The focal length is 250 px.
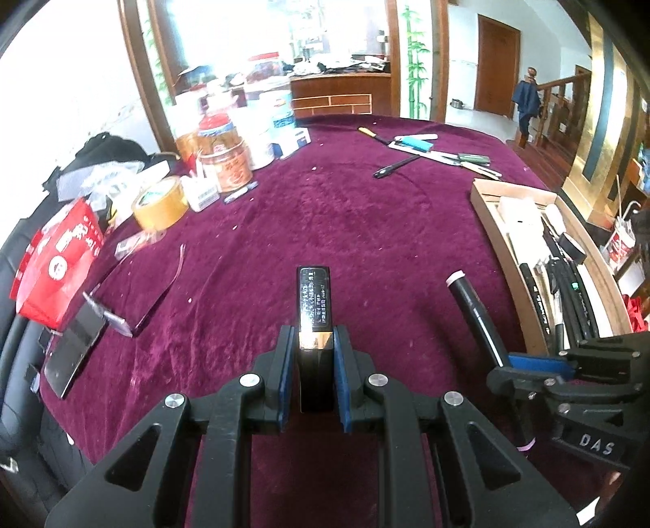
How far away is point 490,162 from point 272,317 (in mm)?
564

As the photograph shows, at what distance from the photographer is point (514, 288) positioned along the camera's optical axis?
0.709 feet

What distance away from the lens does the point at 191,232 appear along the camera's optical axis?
1.168 feet

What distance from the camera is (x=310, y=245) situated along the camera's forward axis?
308mm

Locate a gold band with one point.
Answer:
(316, 340)

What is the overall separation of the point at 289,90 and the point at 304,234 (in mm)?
364

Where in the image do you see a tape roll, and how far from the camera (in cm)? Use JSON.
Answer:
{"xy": [161, 203], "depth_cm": 35.2}

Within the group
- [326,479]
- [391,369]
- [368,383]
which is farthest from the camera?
[391,369]

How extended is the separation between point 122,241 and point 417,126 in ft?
2.387

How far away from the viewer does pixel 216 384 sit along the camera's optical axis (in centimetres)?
20.1

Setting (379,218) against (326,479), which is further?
(379,218)

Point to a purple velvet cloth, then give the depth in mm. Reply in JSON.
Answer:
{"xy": [325, 211], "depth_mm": 348}

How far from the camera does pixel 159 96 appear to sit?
3.703ft

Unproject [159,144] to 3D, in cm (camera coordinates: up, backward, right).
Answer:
(84.6, -134.0, -105.0)

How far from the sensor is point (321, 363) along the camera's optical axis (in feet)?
0.366

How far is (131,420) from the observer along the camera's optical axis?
0.555ft

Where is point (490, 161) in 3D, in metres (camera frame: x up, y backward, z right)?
(0.243, -0.431, 0.410)

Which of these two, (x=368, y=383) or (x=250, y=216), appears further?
(x=250, y=216)

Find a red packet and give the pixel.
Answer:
(57, 264)

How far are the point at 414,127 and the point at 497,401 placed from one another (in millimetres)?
635

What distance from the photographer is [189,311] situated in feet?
0.841
